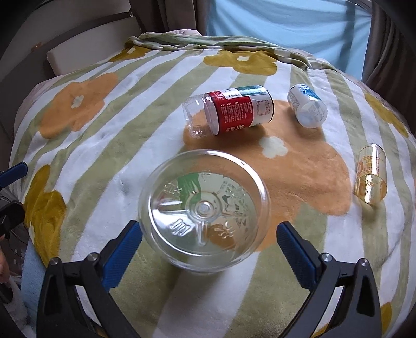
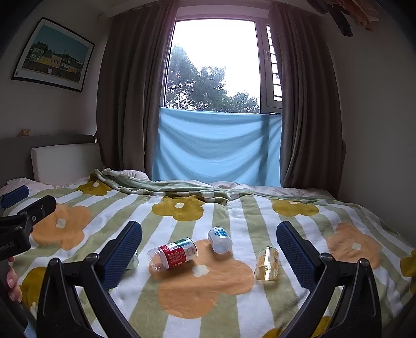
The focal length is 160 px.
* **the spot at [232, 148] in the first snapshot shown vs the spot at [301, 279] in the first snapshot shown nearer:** The spot at [301, 279] in the first snapshot shown
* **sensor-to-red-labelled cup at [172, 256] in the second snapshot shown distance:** 0.357 metres
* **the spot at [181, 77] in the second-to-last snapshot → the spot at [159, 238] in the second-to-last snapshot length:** 0.405 metres
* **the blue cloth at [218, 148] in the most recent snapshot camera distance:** 1.278 metres
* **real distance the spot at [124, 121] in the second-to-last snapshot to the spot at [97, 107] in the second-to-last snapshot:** 0.166 metres
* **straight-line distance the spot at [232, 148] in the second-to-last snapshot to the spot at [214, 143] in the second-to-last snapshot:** 0.027 metres
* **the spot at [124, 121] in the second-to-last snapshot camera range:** 0.278 metres
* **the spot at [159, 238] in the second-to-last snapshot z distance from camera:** 0.105 metres
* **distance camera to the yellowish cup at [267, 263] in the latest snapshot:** 0.332 metres
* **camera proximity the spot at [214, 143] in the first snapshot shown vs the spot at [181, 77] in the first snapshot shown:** The spot at [214, 143] in the first snapshot shown
